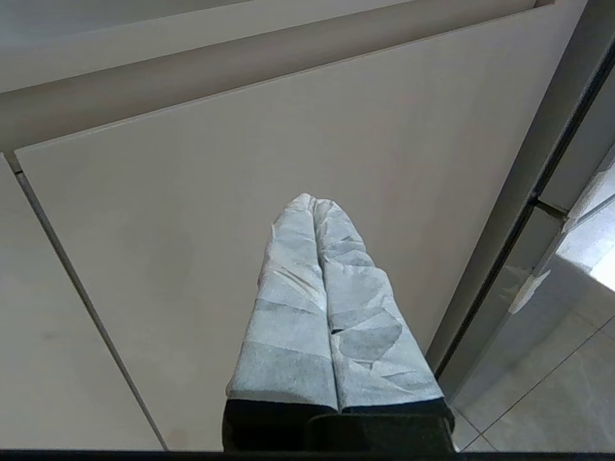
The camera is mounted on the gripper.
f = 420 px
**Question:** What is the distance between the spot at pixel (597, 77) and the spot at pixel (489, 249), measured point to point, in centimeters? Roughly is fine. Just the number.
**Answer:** 28

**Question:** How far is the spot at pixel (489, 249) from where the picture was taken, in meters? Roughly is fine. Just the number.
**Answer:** 0.68

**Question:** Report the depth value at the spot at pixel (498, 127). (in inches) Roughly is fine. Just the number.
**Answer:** 19

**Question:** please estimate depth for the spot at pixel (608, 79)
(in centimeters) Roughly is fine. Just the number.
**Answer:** 49

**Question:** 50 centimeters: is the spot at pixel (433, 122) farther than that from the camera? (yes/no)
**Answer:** No.

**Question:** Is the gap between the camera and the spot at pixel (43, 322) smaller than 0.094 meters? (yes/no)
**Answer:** No.

